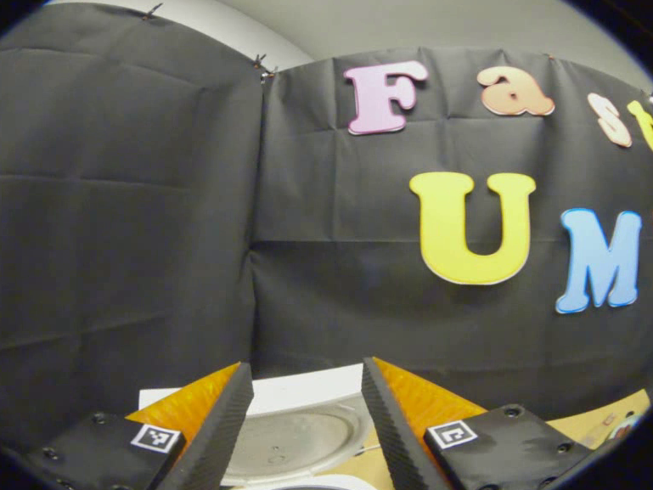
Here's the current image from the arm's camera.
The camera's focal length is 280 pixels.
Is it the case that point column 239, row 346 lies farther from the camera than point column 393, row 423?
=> yes
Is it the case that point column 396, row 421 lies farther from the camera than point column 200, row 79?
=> no
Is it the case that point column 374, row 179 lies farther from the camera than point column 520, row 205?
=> yes
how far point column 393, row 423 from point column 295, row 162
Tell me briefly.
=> roughly 36.2 in
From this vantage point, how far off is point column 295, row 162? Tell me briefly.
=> Approximately 35.3 in.
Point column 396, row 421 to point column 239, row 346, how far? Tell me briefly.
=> approx 34.5 in
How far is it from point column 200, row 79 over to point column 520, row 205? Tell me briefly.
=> Just about 43.6 in.
